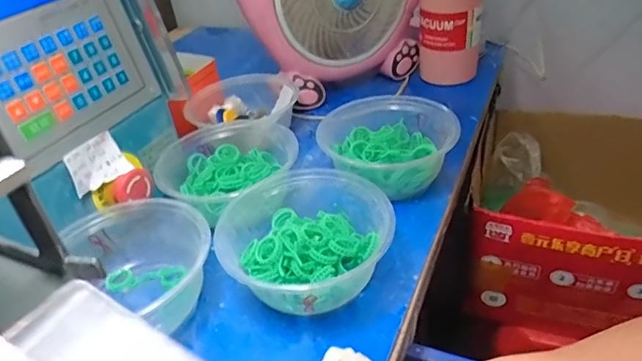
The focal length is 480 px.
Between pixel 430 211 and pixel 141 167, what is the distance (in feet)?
0.893

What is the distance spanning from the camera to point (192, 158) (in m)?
0.505

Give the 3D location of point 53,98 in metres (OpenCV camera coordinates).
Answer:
(-0.209, -0.064, 0.376)

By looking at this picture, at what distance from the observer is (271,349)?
34.9 centimetres

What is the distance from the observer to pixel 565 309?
0.609 m

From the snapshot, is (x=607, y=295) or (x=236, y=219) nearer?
(x=236, y=219)

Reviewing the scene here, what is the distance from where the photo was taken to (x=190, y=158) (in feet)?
1.660

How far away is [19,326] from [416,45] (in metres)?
0.590

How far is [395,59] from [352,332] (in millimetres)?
429

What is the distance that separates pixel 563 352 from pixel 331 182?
0.217 m

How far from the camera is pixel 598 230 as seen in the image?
551mm

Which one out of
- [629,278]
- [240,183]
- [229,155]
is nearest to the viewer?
[240,183]

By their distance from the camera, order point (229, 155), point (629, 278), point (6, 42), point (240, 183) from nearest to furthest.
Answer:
1. point (6, 42)
2. point (240, 183)
3. point (229, 155)
4. point (629, 278)

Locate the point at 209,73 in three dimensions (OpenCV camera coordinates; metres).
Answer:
(-0.141, -0.134, 0.607)

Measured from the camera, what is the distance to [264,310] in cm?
37.7

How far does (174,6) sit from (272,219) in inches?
30.82

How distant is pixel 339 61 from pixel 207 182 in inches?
10.41

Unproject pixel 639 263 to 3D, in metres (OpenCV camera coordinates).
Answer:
(0.351, 0.091, 0.531)

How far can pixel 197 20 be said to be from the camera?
1.039 m

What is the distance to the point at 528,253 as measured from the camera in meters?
0.579

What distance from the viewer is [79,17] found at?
0.392m

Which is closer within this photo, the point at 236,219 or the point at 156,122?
the point at 236,219

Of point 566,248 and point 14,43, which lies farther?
point 566,248
